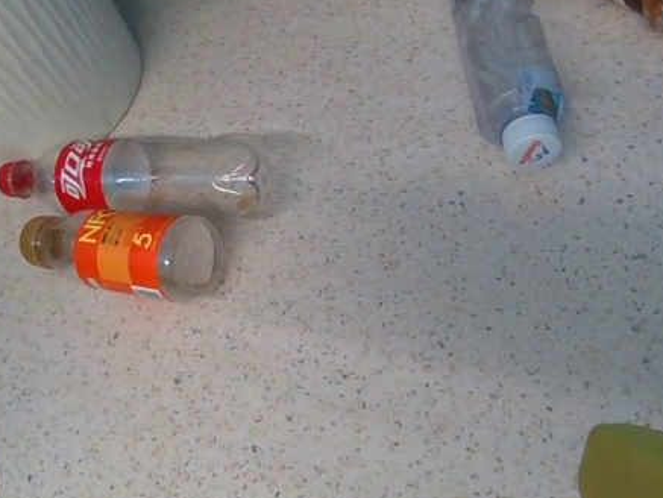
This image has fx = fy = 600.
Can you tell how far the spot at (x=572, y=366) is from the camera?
Relative to the camera, the spot at (x=572, y=366) sits at a depth of 12.8 in.
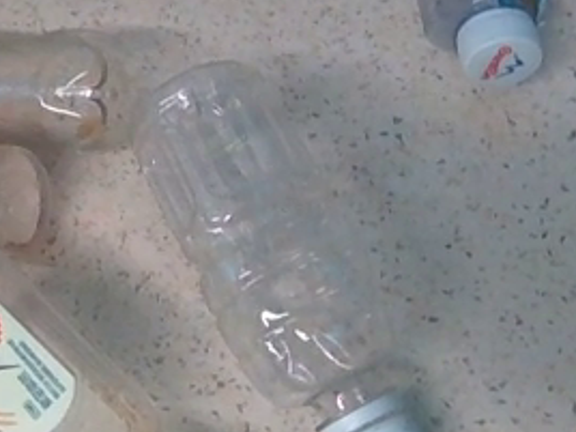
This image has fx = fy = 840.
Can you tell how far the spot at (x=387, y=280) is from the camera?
Relative to the camera, the spot at (x=387, y=280) sits at a depth of 14.0 in.
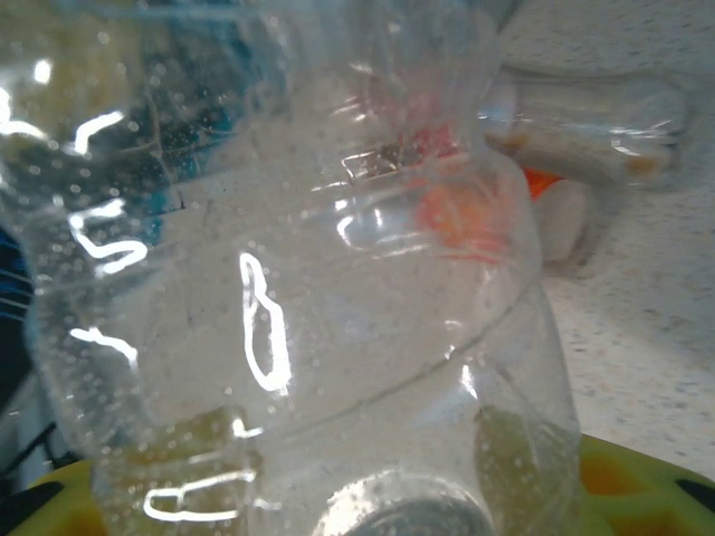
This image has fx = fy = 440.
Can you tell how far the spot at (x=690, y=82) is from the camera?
Relative to the camera, the spot at (x=690, y=82) sits at a depth of 10.0 in.
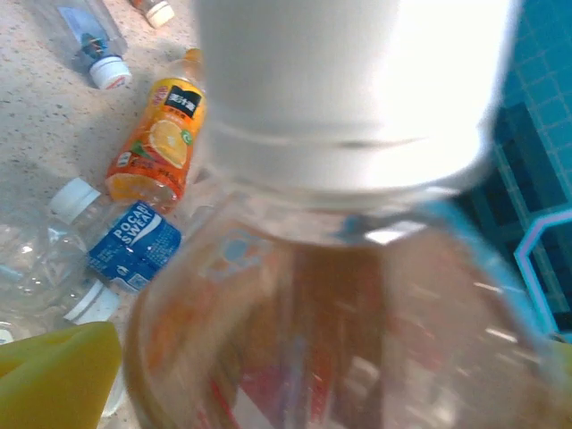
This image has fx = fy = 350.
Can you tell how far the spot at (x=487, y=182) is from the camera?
Relative to the camera, the spot at (x=487, y=182) sits at a depth of 23.4 in.
